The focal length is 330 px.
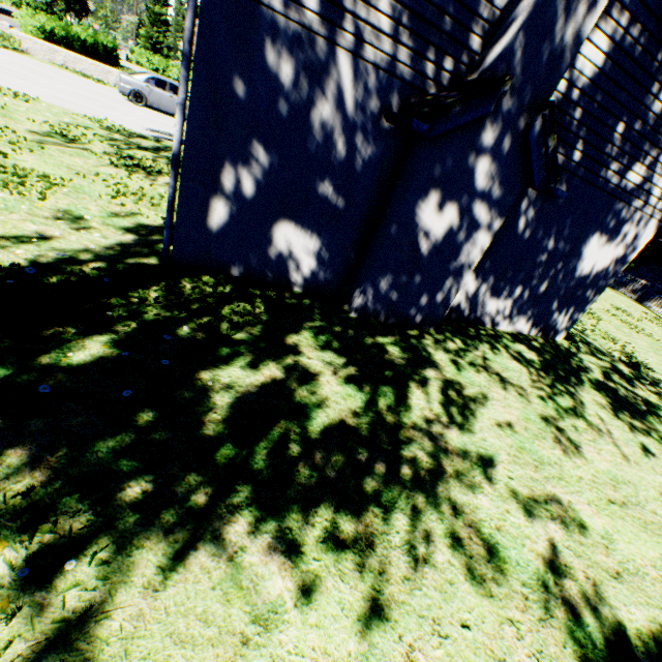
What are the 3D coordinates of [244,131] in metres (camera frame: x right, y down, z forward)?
(-1.17, -2.70, 4.48)

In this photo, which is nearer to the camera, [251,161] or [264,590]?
[264,590]

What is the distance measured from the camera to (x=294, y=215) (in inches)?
210

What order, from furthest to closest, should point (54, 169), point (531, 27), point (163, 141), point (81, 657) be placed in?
point (163, 141)
point (54, 169)
point (531, 27)
point (81, 657)

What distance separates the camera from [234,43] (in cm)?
394

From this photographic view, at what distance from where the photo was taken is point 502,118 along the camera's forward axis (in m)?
4.71

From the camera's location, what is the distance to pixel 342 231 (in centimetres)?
573

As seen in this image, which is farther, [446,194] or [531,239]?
[531,239]

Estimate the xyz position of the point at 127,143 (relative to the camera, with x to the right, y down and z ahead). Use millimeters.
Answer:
(-6409, -5920, 10438)

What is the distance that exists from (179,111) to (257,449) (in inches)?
167

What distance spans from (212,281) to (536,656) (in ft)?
18.1

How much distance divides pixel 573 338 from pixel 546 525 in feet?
27.0

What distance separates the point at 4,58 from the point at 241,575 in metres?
23.1

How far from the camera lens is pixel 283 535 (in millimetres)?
2607

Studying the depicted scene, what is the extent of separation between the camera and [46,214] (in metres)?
5.25

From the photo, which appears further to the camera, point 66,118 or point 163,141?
point 163,141

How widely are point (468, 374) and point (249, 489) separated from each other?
4398mm

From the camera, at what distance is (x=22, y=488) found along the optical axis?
2260 millimetres

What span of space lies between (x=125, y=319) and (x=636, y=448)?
27.5 ft

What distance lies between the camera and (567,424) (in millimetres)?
5664

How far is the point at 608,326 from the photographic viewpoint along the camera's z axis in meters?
13.6

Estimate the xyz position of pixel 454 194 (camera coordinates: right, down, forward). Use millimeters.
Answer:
(1952, -2148, 5227)

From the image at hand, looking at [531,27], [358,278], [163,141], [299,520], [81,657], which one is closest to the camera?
[81,657]
